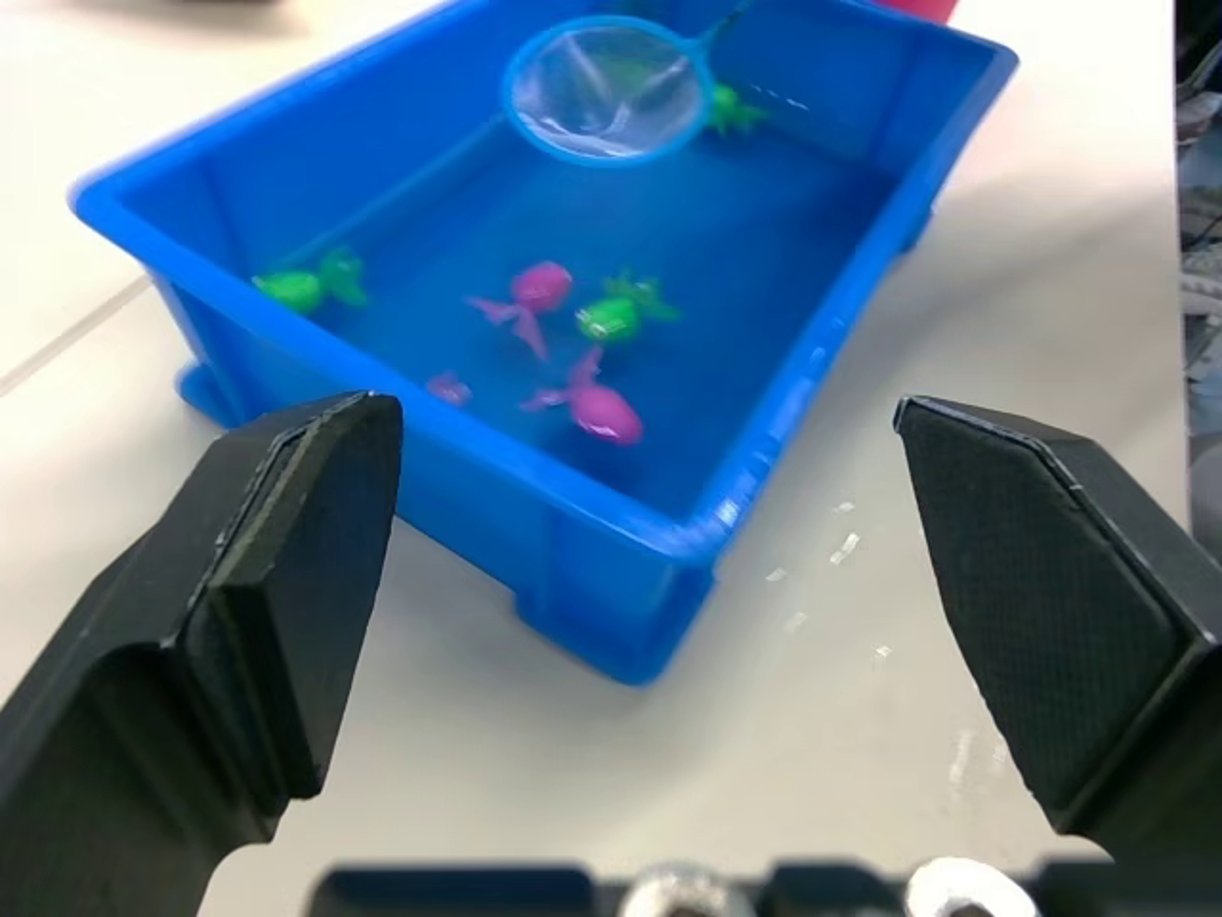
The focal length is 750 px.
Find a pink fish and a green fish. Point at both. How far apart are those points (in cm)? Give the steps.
Pink fish: pixel (541, 287), depth ≈ 27.1 cm
Green fish: pixel (631, 300), depth ≈ 27.7 cm
Gap across the image ≈ 3.3 cm
Depth gap = 27.7 − 27.1 = 0.6 cm
Distance = √(gap across the image² + depth gap²) = √(3.3² + 0.6²) = 3.4 cm
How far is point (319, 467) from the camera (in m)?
0.069
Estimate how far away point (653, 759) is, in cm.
20.3
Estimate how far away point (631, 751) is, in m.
0.203
